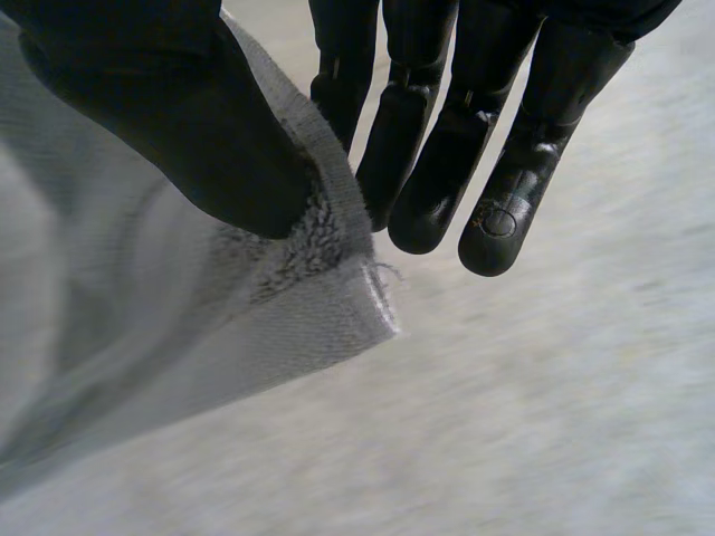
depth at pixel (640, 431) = 52.7 centimetres.
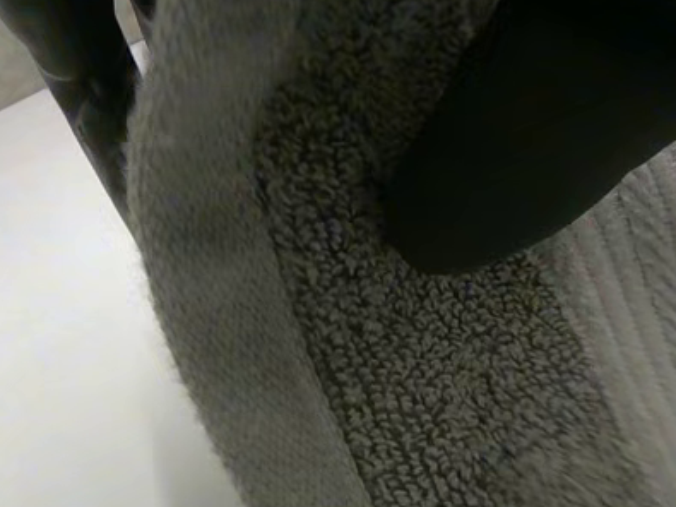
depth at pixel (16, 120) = 61.9 centimetres.
